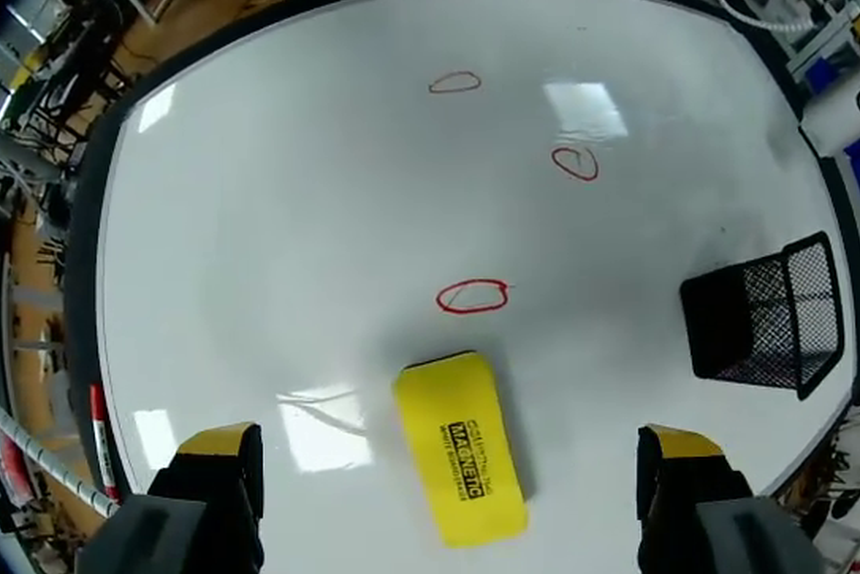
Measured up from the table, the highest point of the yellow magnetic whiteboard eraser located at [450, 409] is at 2.6 cm.
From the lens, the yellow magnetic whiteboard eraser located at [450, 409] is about 15.7 cm away.
